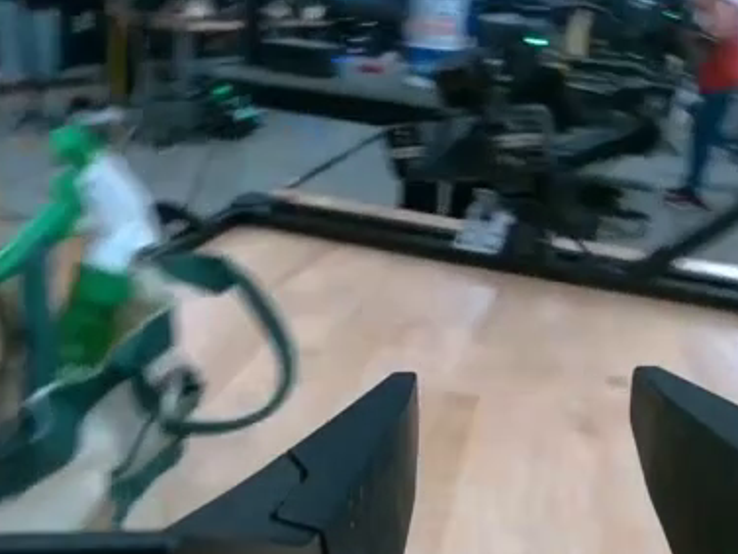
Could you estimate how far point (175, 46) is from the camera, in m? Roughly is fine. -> 4.92m
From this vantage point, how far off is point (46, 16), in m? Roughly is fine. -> 4.67m
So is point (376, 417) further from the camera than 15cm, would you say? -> No
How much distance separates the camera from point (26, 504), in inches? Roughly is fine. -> 8in
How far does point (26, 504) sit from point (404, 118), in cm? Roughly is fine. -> 96cm
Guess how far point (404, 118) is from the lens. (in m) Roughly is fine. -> 1.09m
